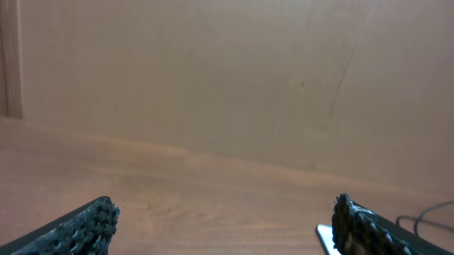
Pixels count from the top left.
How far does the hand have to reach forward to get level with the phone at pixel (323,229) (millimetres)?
225

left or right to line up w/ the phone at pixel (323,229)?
right

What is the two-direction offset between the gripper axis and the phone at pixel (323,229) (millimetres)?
right 177; down 282

